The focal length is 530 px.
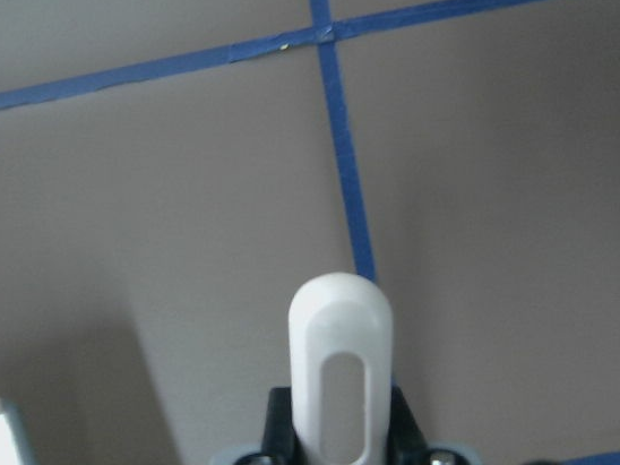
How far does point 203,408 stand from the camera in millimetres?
266

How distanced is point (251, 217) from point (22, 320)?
0.13 m

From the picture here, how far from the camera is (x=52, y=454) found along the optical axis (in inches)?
10.48

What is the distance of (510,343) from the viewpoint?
0.27m

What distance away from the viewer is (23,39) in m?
0.28

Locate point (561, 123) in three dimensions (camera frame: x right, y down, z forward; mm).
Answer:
(128, -55, 270)

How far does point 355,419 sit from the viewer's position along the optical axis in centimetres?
26.5

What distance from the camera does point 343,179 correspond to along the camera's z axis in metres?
0.27

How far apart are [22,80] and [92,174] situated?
6.4 cm

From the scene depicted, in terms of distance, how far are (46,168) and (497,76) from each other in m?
0.24

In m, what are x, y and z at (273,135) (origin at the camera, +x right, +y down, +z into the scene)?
(-0.019, -0.050, 0.271)

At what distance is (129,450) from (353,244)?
15.6cm

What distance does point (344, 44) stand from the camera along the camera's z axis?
0.27m

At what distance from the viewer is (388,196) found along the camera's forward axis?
269 millimetres

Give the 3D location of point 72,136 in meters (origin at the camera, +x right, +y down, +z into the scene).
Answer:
(-0.124, -0.051, 0.272)

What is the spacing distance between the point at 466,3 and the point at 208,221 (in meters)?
0.17

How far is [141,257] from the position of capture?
27.0 cm

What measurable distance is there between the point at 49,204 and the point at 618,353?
11.81 inches
